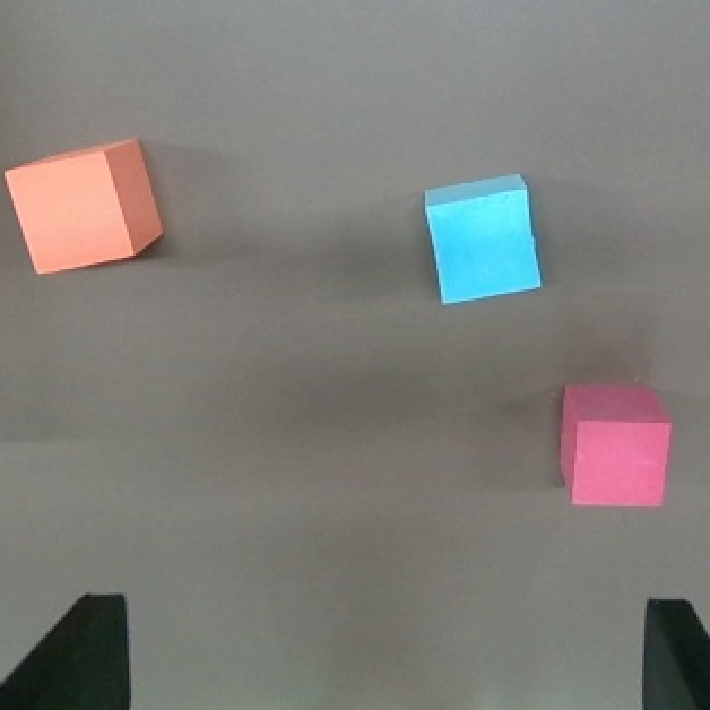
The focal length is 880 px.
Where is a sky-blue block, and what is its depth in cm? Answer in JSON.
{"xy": [480, 227], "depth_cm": 50.2}
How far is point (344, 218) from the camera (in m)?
0.565
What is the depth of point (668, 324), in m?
0.588
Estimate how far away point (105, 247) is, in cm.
50.3
